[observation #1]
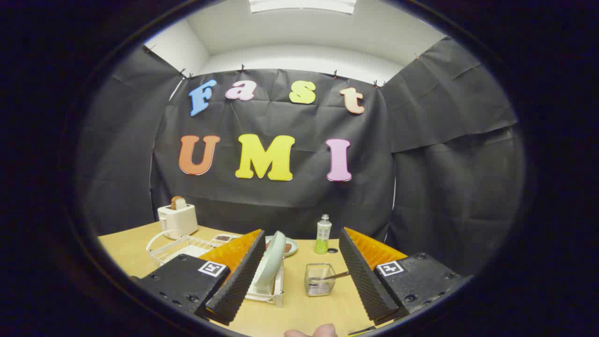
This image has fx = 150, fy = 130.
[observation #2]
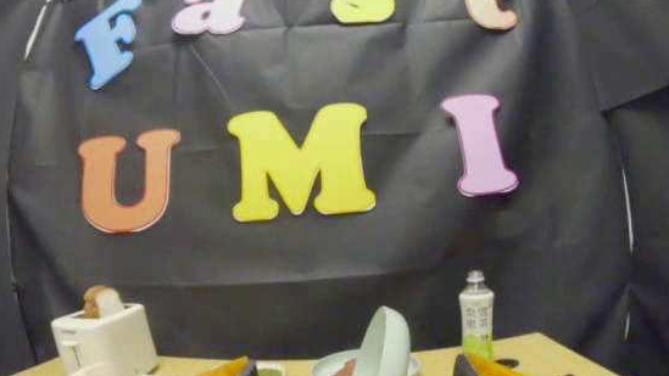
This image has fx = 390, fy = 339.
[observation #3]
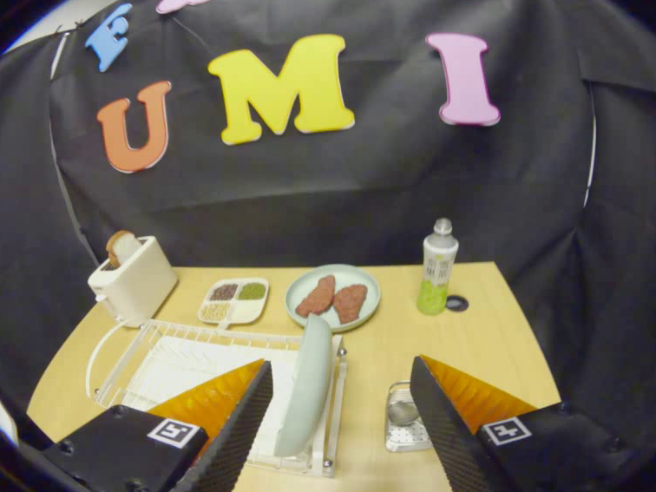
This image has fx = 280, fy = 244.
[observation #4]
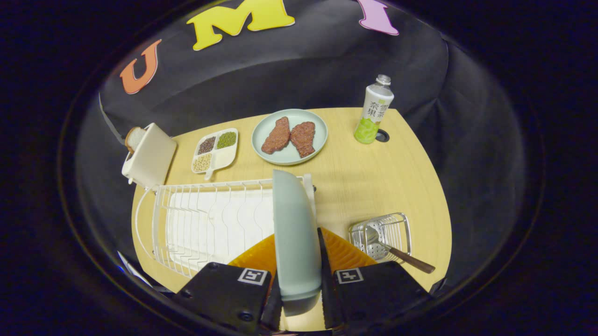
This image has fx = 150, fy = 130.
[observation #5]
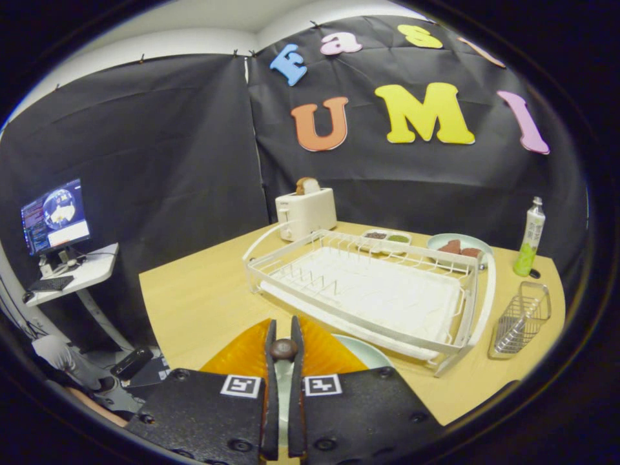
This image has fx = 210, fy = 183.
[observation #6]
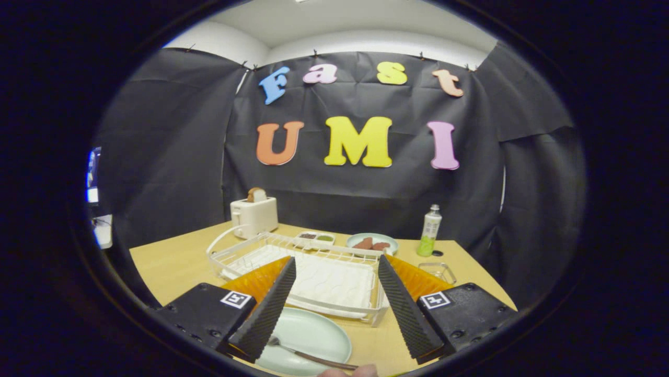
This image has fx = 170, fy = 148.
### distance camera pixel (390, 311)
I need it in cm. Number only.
24.8

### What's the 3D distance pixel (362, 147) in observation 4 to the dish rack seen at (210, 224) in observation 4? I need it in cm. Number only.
45.9

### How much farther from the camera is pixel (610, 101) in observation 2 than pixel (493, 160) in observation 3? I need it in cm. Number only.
29.4

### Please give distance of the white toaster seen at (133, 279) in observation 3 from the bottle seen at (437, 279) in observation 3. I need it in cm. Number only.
65.6

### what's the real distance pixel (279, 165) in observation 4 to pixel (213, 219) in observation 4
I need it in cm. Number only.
23.1

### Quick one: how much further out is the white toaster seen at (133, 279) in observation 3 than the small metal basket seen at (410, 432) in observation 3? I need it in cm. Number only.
25.6

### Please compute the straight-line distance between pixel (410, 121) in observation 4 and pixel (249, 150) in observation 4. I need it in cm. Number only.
87.4

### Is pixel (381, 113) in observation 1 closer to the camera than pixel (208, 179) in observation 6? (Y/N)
N

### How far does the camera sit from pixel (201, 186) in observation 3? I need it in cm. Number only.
73.1

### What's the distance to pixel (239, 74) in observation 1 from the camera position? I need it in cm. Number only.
89.0

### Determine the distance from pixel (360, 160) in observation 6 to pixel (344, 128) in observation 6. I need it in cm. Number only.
22.0

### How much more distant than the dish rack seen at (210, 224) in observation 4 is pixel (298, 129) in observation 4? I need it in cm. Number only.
12.8

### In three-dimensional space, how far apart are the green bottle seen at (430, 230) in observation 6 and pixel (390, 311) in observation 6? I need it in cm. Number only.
36.7

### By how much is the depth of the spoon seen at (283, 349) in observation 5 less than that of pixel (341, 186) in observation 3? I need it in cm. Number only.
62.3

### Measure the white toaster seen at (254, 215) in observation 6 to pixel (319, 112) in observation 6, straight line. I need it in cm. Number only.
70.6

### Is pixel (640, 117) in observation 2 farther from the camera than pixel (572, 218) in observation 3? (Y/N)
Y

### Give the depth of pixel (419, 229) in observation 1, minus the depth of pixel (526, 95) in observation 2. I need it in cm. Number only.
-33.1

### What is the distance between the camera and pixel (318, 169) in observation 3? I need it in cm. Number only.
69.0

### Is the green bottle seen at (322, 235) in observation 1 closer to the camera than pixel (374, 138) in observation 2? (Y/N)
Y

